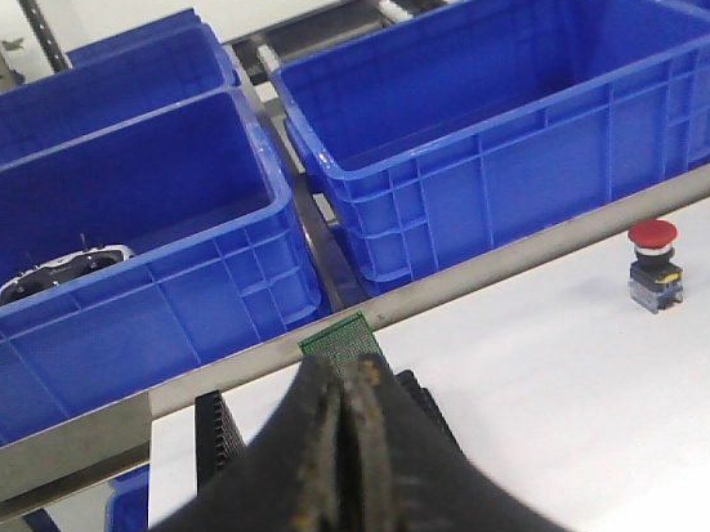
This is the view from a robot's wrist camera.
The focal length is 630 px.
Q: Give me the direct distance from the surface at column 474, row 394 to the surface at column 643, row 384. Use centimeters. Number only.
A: 13.4
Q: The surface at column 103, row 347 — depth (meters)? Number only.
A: 0.596
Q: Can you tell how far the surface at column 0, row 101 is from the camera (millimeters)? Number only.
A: 1022
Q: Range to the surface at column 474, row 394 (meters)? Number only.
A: 0.559
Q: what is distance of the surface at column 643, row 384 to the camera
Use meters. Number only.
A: 0.519
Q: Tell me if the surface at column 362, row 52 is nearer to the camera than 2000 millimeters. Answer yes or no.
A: yes
